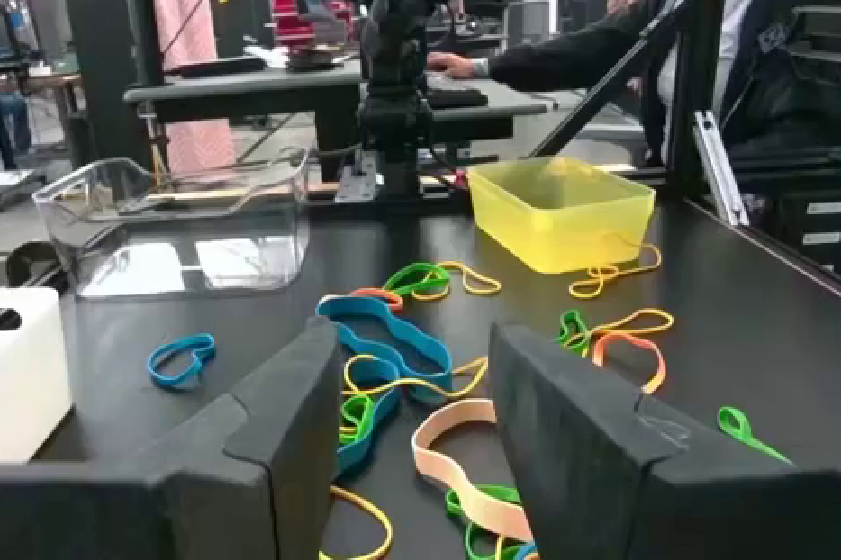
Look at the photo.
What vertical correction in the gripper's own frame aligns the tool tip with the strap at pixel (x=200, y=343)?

down: 18.3 centimeters

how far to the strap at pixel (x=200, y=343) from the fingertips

39.5 centimeters

